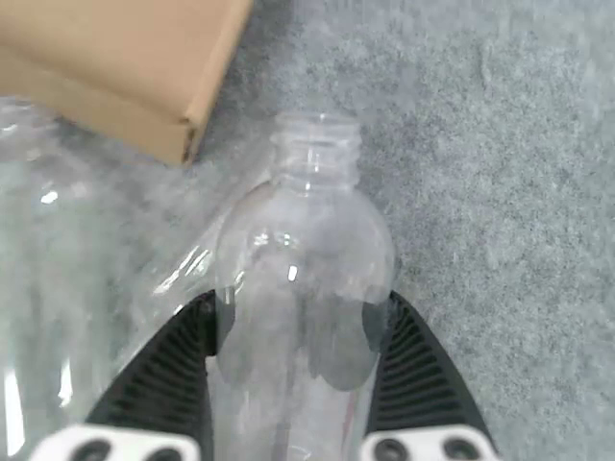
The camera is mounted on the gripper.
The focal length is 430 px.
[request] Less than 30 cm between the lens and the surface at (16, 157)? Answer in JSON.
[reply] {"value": true}
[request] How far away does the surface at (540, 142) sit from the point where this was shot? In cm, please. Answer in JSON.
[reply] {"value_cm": 25.1}
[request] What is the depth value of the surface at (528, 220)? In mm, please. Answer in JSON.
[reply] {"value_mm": 244}
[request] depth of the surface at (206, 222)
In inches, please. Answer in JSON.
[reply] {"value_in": 7.3}
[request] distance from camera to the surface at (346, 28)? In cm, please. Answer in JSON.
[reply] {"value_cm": 21.7}
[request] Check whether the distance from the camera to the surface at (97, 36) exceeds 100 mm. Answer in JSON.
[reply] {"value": true}
